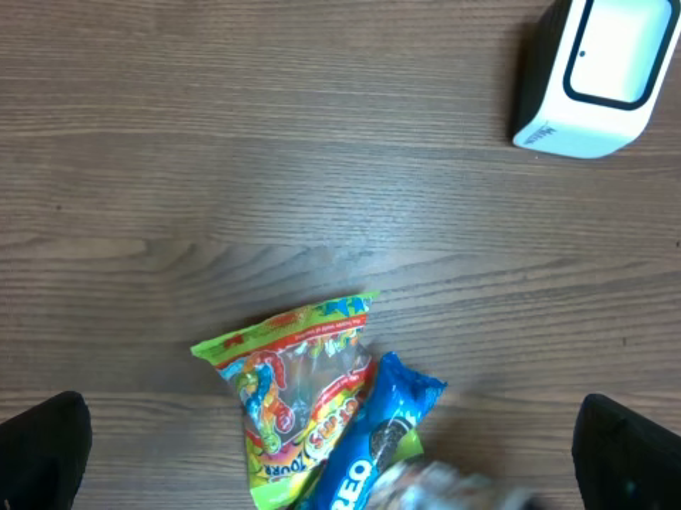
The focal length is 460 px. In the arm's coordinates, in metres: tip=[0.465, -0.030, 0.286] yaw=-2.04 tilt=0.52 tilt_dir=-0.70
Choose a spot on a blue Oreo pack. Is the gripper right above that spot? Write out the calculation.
Blue Oreo pack: at (400, 403)
Going straight down, the gripper lands at: (281, 317)
Error right in the image ≈ 0.088 m
Error up in the image ≈ -0.062 m
Image right, in the arm's axes = (cos(yaw), sin(yaw)) = (cos(-2.04), sin(-2.04)) = (-0.452, -0.892)
Image up, in the arm's axes = (-sin(yaw), cos(yaw)) = (0.892, -0.452)
Move = error right × image right + error up × image up = 0.088 × (-0.452, -0.892) + (-0.062) × (0.892, -0.452) = (-0.095, -0.050) m
New position = tip + move = (0.465, -0.030) + (-0.095, -0.050) = (0.370, -0.080) m
Distance to move = √((-0.095)² + (-0.050)²) = 0.107 m
Lined up (within 0.02 m)? 0.107 ≥ 0.02, so no
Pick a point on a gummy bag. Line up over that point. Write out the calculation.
Gummy bag: at (292, 363)
Going straight down, the gripper lands at: (281, 317)
Error right in the image ≈ 0.008 m
Error up in the image ≈ -0.032 m
Image right, in the arm's axes = (cos(yaw), sin(yaw)) = (cos(-2.04), sin(-2.04)) = (-0.452, -0.892)
Image up, in the arm's axes = (-sin(yaw), cos(yaw)) = (0.892, -0.452)
Move = error right × image right + error up × image up = 0.008 × (-0.452, -0.892) + (-0.032) × (0.892, -0.452) = (-0.032, 0.007) m
New position = tip + move = (0.465, -0.030) + (-0.032, 0.007) = (0.433, -0.023) m
Distance to move = √((-0.032)² + 0.007²) = 0.033 m
Lined up already (within 0.02 m)? 0.033 ≥ 0.02, so no
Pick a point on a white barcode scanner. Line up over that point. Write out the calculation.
White barcode scanner: at (605, 40)
Going straight down, the gripper lands at: (281, 317)
Error right in the image ≈ 0.235 m
Error up in the image ≈ 0.207 m
Image right, in the arm's axes = (cos(yaw), sin(yaw)) = (cos(-2.04), sin(-2.04)) = (-0.452, -0.892)
Image up, in the arm's axes = (-sin(yaw), cos(yaw)) = (0.892, -0.452)
Move = error right × image right + error up × image up = 0.235 × (-0.452, -0.892) + 0.207 × (0.892, -0.452) = (0.078, -0.303) m
New position = tip + move = (0.465, -0.030) + (0.078, -0.303) = (0.543, -0.333) m
Distance to move = √(0.078² + (-0.303)²) = 0.313 m
Lined up already (within 0.02 m)? 0.313 ≥ 0.02, so no
